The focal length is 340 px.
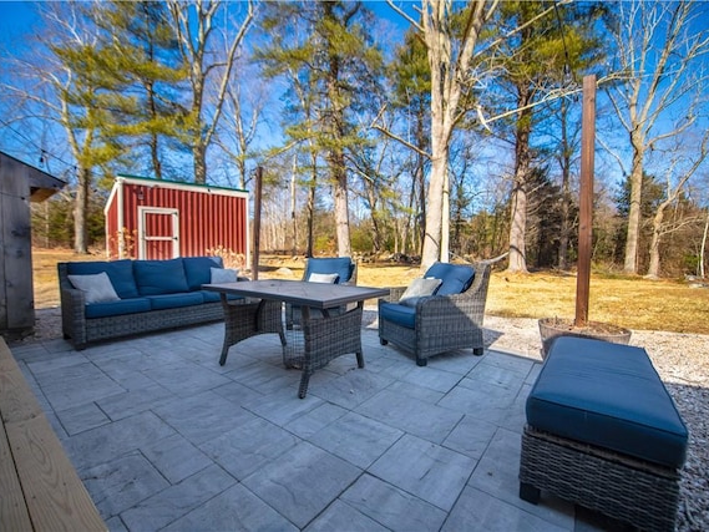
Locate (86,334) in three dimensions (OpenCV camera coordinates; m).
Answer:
(-2.56, 0.66, 3.29)

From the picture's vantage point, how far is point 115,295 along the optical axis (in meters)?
3.64

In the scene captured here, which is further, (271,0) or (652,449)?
(271,0)

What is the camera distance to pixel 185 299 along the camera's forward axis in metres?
3.97

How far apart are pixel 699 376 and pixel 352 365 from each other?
112 inches

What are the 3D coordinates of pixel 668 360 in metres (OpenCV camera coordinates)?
(2.95, 0.89, 3.13)

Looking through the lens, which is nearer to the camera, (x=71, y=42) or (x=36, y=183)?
(x=36, y=183)

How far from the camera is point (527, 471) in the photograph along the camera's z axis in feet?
4.41

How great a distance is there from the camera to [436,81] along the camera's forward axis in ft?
25.4

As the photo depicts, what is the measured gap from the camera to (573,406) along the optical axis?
1247 millimetres

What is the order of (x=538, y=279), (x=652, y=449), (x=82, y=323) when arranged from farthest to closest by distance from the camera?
1. (x=538, y=279)
2. (x=82, y=323)
3. (x=652, y=449)

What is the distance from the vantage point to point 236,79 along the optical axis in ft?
49.7

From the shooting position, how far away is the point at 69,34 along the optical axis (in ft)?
38.5

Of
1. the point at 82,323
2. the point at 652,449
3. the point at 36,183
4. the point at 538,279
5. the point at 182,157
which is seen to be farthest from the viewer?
the point at 182,157

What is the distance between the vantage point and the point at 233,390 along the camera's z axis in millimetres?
2396

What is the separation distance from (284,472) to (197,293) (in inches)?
123

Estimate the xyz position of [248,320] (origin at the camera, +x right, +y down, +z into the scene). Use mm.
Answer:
(-950, 494, 3058)

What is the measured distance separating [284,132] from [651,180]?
12916 millimetres

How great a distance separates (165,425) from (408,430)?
137 cm

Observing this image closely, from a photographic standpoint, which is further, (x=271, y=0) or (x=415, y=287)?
(x=271, y=0)

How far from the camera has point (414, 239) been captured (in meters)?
19.2

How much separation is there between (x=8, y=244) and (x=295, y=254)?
14.2 m

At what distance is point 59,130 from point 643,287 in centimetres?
1856
